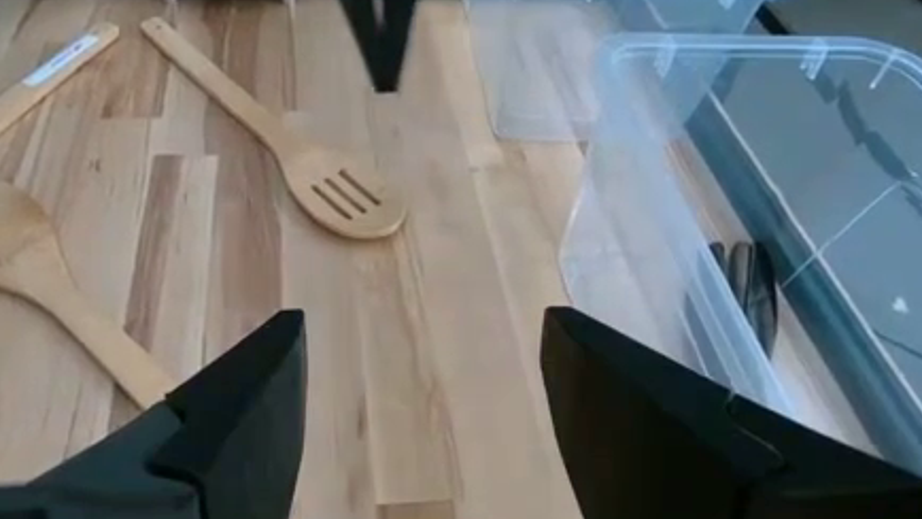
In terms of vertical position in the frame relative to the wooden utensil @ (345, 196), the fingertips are further down.
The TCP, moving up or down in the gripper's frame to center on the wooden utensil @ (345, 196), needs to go 0.10 m down.
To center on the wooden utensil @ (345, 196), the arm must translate left.
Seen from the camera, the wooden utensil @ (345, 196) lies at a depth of 0.47 m.
